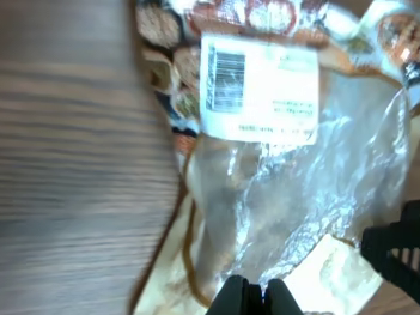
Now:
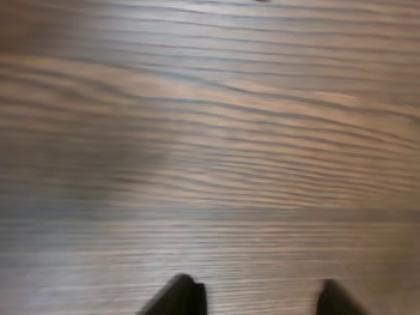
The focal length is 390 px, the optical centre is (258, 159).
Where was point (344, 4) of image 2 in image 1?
out of view
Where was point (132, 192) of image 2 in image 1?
out of view
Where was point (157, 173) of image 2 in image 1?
out of view
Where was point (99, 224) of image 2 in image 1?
out of view
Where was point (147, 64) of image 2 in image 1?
out of view
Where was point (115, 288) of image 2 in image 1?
out of view
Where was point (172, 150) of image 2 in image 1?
out of view
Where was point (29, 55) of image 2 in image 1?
out of view
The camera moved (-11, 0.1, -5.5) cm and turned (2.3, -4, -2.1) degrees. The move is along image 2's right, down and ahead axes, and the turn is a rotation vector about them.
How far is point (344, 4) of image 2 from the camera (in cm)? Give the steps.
In image 1: out of view, so can't triangulate
Estimated depth ≈ 21.0 cm
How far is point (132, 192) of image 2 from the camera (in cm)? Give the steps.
In image 1: out of view, so can't triangulate
Estimated depth ≈ 20.4 cm
